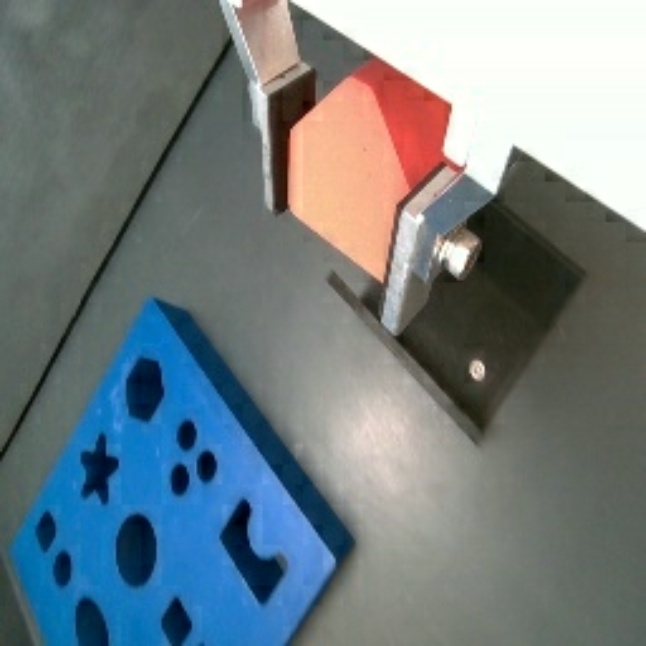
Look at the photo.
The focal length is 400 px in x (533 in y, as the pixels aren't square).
How far does the board at (165, 508) lie from the point of view of this shot in m?
Answer:
0.314
How far does point (364, 291) lie from the point of view of this shot in m?
Answer:
0.327
How far does point (170, 89) lie from the point of view of this shot in m?
Answer:
0.407
How far does point (359, 29) lie from the point of view of this shot in m?
Answer:
0.087
